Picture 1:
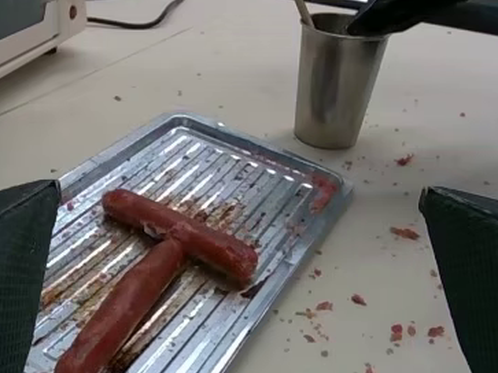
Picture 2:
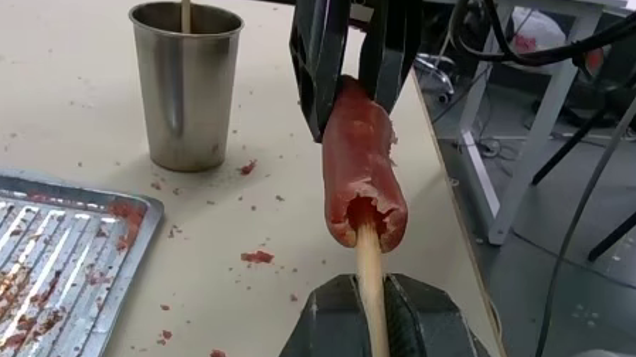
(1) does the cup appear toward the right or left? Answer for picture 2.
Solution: left
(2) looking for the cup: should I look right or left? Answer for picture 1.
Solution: right
